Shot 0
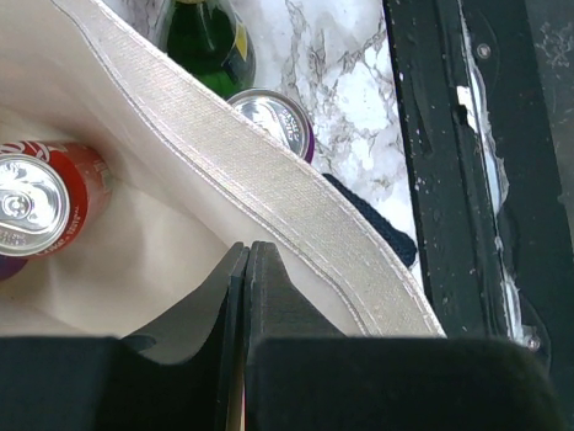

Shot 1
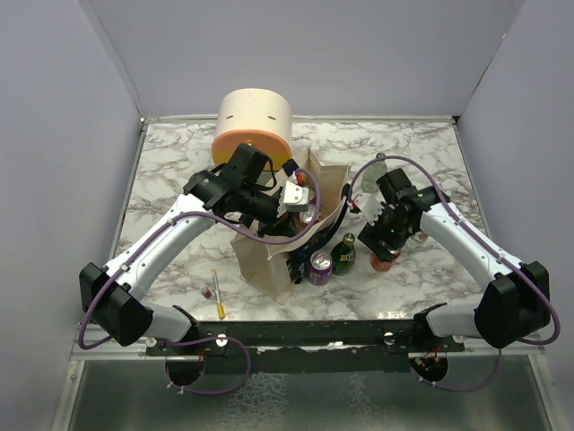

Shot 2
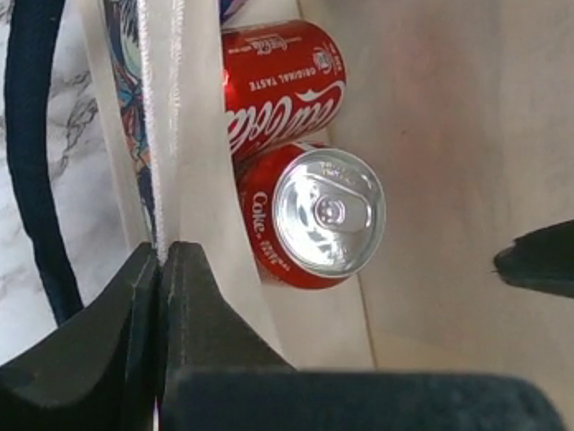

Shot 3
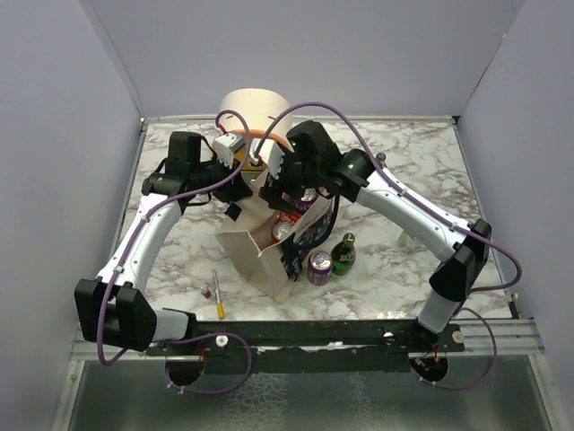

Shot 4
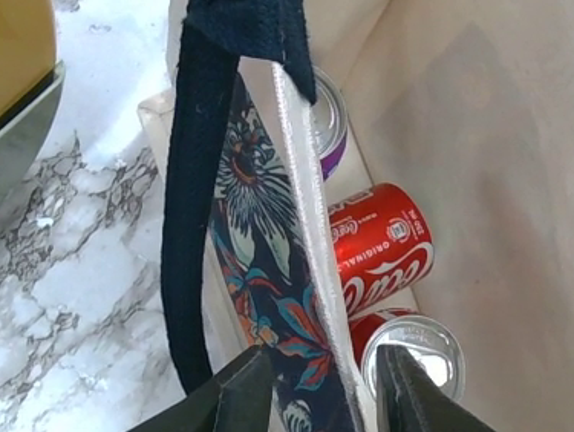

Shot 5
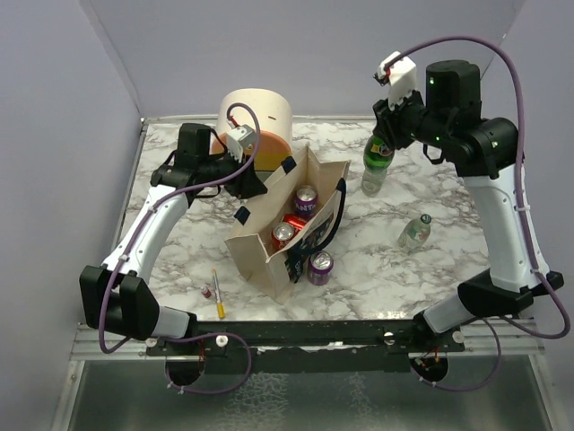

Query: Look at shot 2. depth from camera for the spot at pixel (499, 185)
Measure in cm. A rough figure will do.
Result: 30cm
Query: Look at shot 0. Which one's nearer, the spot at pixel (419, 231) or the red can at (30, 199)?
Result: the red can at (30, 199)
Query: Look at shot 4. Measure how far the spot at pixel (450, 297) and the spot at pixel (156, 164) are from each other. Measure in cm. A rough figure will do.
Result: 20cm
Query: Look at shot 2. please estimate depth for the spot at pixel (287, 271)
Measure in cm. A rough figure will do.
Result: 27cm
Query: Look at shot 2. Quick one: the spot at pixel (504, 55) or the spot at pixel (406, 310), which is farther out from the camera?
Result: the spot at pixel (406, 310)
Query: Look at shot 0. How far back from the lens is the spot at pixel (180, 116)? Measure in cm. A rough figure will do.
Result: 14cm
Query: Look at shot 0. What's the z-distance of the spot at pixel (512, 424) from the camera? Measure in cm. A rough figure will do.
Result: 3cm
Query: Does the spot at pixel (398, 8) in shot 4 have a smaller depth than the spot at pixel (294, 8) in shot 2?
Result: yes
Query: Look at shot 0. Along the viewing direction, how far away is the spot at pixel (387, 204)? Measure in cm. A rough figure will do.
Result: 39cm
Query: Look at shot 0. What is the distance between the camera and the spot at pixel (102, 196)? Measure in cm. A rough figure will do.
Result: 31cm
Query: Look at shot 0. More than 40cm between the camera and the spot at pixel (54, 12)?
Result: no
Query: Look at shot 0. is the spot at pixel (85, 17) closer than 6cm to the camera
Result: no
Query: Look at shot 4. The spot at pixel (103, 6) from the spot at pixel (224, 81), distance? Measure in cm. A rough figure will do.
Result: 28cm
